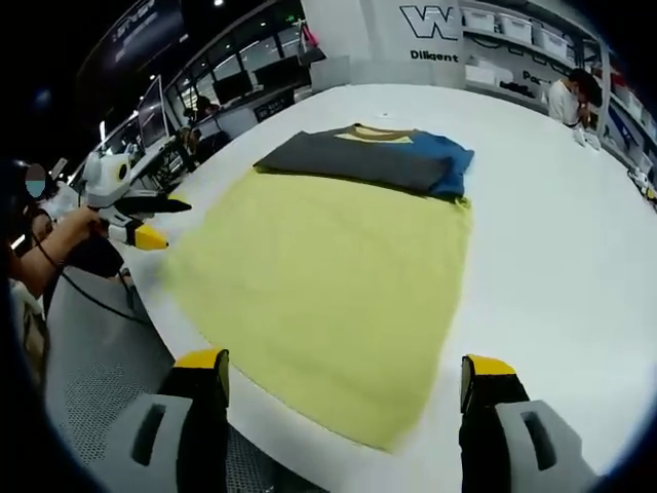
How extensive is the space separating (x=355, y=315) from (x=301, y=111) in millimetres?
715

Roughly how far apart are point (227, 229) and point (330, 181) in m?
0.153

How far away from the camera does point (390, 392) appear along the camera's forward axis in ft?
0.393

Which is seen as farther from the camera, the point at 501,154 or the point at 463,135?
the point at 463,135

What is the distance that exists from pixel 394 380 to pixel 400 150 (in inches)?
11.76

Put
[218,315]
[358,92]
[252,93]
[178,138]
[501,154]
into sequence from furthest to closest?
[252,93] → [358,92] → [178,138] → [501,154] → [218,315]

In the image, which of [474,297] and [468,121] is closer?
[474,297]

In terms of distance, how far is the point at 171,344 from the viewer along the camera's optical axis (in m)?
0.169

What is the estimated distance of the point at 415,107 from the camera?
1.498 ft

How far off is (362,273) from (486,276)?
4.26 inches

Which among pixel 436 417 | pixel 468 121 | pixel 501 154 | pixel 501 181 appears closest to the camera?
pixel 436 417

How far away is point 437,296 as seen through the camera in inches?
6.08

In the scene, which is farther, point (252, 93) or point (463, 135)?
point (252, 93)

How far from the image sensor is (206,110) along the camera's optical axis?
6.891 feet

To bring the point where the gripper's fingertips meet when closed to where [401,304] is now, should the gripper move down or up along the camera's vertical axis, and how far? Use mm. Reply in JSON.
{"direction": "up", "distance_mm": 19}

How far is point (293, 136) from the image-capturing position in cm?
43.9

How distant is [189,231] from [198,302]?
0.523 feet

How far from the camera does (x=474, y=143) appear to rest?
295mm

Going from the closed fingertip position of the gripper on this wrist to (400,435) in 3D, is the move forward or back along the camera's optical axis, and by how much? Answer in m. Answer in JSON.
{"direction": "back", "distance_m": 0.028}

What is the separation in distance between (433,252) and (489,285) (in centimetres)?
5.8

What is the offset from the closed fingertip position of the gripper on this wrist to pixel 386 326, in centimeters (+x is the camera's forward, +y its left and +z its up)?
(2.2, -2.2, 0.5)

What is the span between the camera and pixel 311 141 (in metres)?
0.368

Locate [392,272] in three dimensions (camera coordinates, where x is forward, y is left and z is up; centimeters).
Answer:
(17.6, -4.3, -1.3)

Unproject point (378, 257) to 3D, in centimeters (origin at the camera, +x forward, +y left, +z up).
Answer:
(18.8, -3.3, 0.0)

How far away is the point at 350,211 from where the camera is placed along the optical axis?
0.231 meters

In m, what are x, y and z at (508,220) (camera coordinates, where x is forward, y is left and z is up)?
(0.183, -0.184, 0.041)

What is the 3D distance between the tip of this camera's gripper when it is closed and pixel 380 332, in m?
0.027
